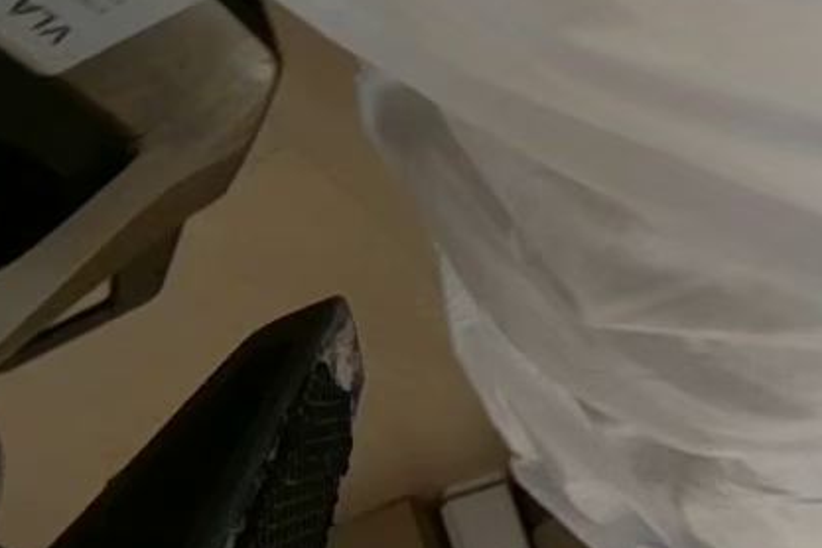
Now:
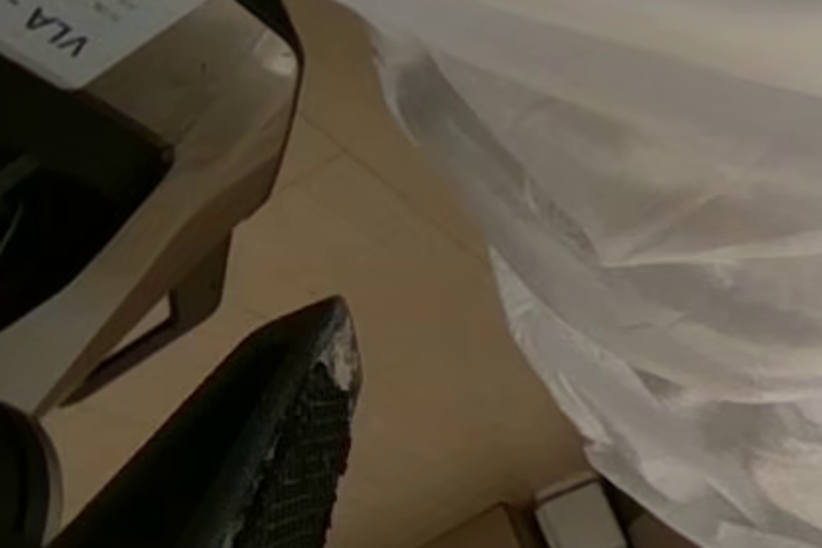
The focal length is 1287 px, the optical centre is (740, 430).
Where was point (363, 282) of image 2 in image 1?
[297, 268]
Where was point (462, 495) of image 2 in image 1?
[369, 486]
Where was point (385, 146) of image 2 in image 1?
[335, 140]
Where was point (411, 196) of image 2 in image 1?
[354, 190]
